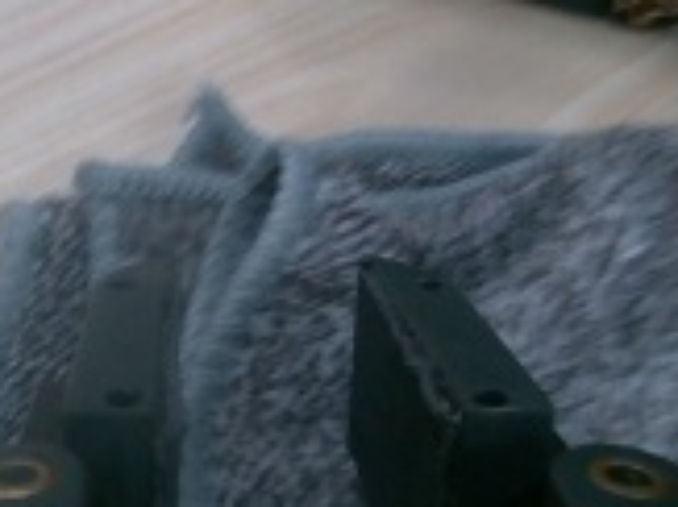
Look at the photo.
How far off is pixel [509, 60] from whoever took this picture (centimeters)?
About 20.9 cm.

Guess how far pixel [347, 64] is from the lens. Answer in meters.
Its depth is about 0.191 m.

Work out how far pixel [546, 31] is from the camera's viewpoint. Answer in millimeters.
It's roughly 217 mm from the lens.

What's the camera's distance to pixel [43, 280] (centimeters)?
12.5 cm or so.

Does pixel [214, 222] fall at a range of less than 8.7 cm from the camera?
no

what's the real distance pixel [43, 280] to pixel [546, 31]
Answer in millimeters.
Estimated: 139 mm.

